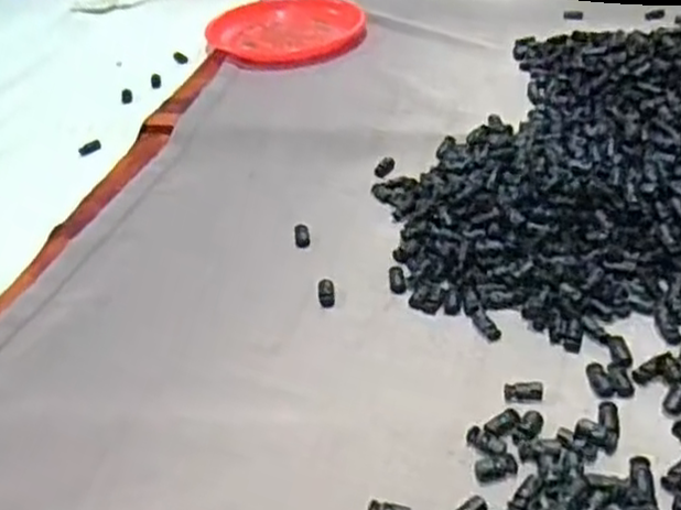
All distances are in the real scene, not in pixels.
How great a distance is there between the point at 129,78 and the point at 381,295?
596mm

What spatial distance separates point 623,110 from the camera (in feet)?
2.707

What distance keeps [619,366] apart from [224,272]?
0.351 metres

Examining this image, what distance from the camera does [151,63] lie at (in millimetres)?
1135

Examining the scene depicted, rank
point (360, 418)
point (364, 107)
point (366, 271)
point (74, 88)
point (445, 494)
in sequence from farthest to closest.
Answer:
1. point (74, 88)
2. point (364, 107)
3. point (366, 271)
4. point (360, 418)
5. point (445, 494)

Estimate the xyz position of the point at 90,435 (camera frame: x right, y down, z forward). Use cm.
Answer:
(-18.5, 13.4, 58.7)

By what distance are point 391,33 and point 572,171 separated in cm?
47.7

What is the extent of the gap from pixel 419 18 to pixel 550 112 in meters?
0.359

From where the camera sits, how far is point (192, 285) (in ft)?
2.356

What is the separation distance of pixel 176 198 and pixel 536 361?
420 mm

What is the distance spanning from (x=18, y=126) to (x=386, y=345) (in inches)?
25.15

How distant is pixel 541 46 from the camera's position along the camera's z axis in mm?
1022

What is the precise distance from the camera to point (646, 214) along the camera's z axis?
698mm

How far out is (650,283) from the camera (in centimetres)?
65.6

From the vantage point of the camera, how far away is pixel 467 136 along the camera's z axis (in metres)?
0.863

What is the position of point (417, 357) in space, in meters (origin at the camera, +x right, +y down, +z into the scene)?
(0.061, 0.081, 0.625)

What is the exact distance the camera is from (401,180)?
818mm

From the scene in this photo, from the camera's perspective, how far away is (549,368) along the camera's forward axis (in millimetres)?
598

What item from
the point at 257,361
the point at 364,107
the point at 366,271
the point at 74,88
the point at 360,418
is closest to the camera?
the point at 360,418

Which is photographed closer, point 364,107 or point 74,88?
point 364,107

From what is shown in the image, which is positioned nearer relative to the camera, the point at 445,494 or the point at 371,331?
the point at 445,494

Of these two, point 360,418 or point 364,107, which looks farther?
point 364,107

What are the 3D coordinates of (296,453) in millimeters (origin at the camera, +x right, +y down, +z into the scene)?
(-31, 142, 566)
